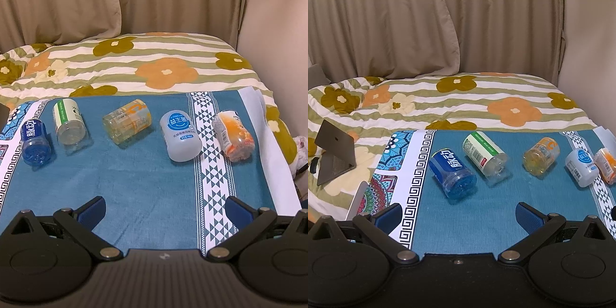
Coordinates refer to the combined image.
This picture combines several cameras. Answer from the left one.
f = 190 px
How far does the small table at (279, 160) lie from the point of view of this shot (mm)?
around 274 mm
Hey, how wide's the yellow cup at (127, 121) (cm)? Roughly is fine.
around 6 cm
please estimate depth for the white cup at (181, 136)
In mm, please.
around 295 mm
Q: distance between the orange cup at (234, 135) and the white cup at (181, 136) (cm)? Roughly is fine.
around 9 cm
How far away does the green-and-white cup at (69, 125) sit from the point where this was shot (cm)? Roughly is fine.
around 32 cm
